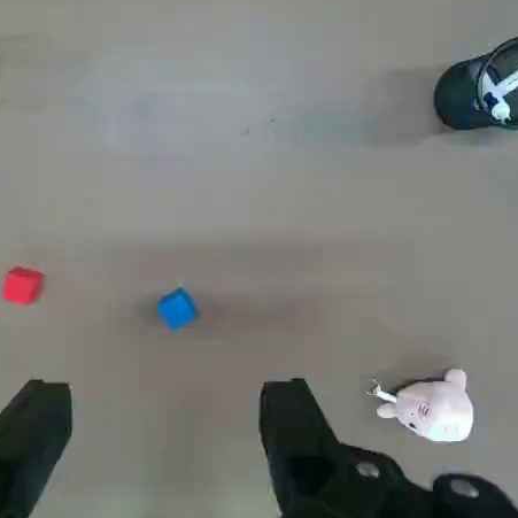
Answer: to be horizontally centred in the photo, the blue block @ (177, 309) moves right.
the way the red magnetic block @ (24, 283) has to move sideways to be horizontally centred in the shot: right.
